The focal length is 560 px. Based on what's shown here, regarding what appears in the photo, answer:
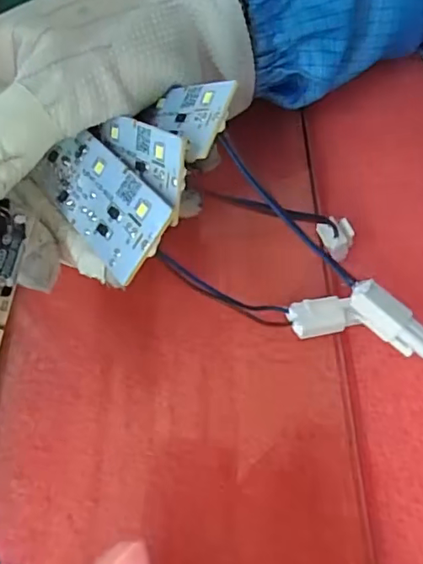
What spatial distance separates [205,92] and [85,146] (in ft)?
0.132

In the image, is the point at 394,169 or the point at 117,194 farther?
the point at 394,169

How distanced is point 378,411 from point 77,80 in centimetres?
14.0

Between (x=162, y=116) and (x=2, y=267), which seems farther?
(x=162, y=116)

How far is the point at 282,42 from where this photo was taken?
20.1 centimetres

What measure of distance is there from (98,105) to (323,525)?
5.42 inches

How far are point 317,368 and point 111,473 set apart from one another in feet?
0.242

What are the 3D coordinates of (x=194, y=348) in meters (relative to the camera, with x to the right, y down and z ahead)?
(-0.006, 0.022, 0.195)

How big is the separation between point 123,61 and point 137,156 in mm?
28

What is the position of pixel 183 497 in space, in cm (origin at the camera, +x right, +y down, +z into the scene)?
(-0.9, 6.3, 17.4)

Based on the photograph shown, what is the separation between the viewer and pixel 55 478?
0.575ft

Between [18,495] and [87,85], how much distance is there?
12.2cm

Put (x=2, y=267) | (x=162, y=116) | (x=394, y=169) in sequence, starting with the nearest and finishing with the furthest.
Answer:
(x=2, y=267) < (x=162, y=116) < (x=394, y=169)

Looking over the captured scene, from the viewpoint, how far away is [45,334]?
0.195 meters

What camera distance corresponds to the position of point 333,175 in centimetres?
23.3

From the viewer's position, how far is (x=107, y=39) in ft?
0.498

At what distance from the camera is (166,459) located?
0.585 feet

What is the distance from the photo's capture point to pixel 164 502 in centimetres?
17.3

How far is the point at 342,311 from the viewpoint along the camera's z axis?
18.6cm

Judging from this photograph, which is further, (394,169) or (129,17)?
(394,169)

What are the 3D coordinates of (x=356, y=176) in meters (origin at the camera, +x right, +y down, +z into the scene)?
(0.061, -0.045, 0.235)

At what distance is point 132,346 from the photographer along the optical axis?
0.194 m

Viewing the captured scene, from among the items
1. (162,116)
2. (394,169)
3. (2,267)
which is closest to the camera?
(2,267)
